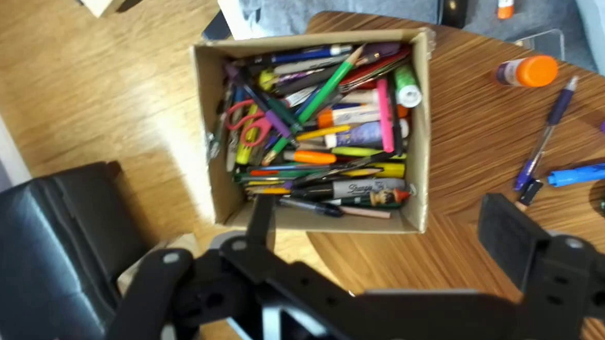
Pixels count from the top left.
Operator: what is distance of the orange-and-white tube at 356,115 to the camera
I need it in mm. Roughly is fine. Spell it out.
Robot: Four hundred twenty-five millimetres
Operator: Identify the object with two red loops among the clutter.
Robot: a pair of scissors
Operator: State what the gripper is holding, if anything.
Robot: nothing
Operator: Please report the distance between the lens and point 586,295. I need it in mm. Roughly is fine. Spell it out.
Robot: Eighty-seven millimetres
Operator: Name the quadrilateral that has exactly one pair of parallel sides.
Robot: a trapezoid (trapezium)
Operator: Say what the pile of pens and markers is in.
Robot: an open cardboard box
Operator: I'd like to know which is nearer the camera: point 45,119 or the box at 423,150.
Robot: The box at 423,150
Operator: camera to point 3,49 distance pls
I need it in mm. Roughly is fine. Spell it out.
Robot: One thousand five hundred fifty-six millimetres
